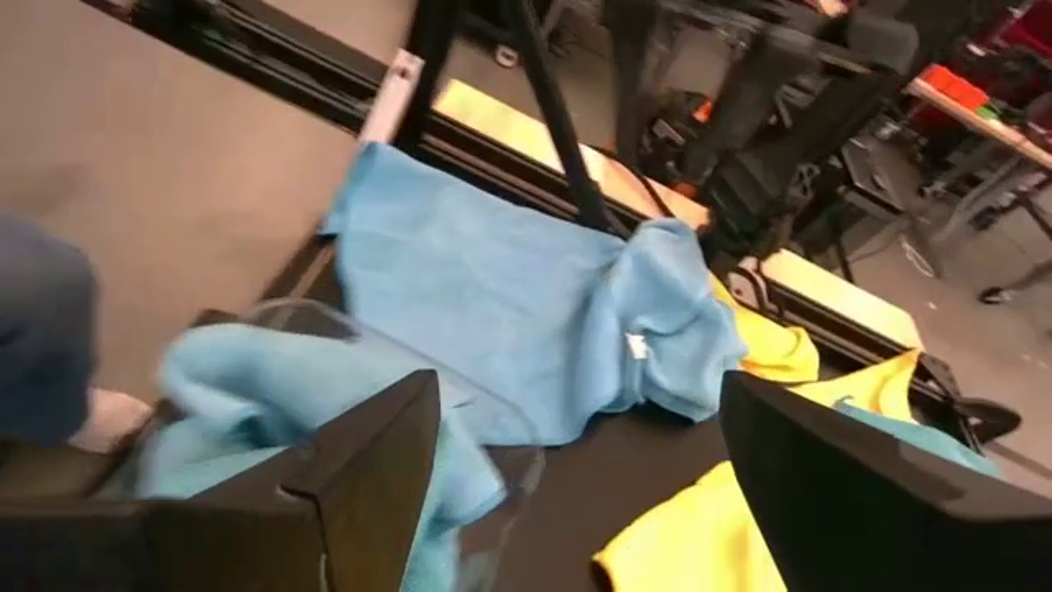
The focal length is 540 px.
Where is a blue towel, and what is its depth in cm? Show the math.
Pixel: (571, 314)
Opposite edges: (339, 262), (737, 365)
Span in pixels = sqrt((737 - 339)^2 + (365 - 262)^2) = 411 px
Real span: about 35.2 cm
Distance from the camera = focal length * real span / span in pixels = 540 * 35.2 / 411 = 46.2 cm
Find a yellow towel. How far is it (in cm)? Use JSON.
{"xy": [692, 548], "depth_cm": 38.3}
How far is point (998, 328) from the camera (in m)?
2.936
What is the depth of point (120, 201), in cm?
126.6
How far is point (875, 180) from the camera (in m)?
2.098
